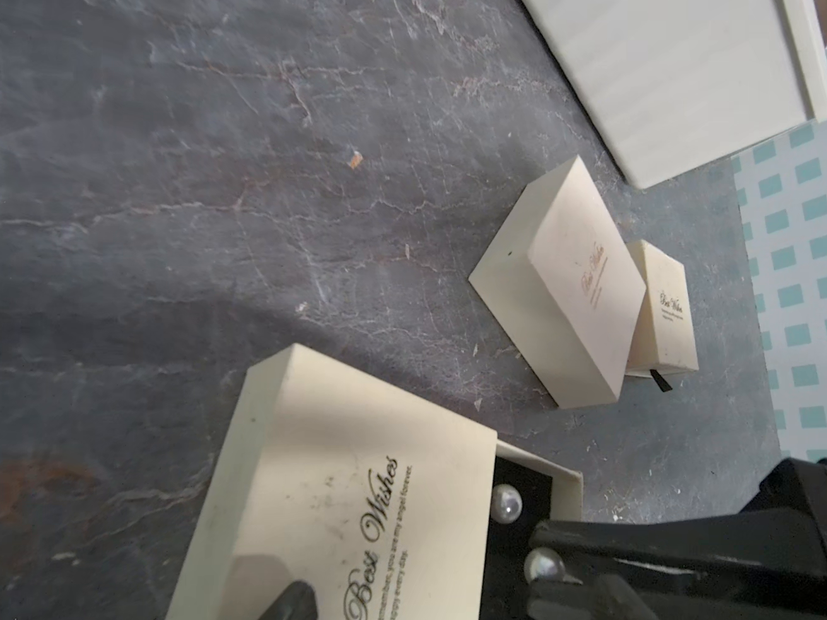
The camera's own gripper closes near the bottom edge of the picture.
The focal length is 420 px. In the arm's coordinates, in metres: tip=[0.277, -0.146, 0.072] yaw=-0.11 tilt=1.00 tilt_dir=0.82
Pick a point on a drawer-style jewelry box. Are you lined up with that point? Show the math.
Drawer-style jewelry box: pixel (364, 523)
Going straight down, the gripper lands at: (384, 588)
Gap right in the image ~ -0.008 m
Gap up in the image ~ 0.015 m
Image right, in the arm's axes = (cos(yaw), sin(yaw)) = (cos(-0.11), sin(-0.11)) = (0.994, -0.110)
Image up, in the arm's axes = (-sin(yaw), cos(yaw)) = (0.110, 0.994)
Move = gap right * image right + gap up * image up = -0.008 * (0.994, -0.110) + 0.015 * (0.110, 0.994) = (-0.006, 0.016) m
New position = tip + move = (0.277, -0.146) + (-0.006, 0.016) = (0.271, -0.130) m
Length of the move = sqrt((-0.006)**2 + 0.016**2) = 0.017 m
Lined up (within 0.02 m)? 0.017 < 0.02, so yes
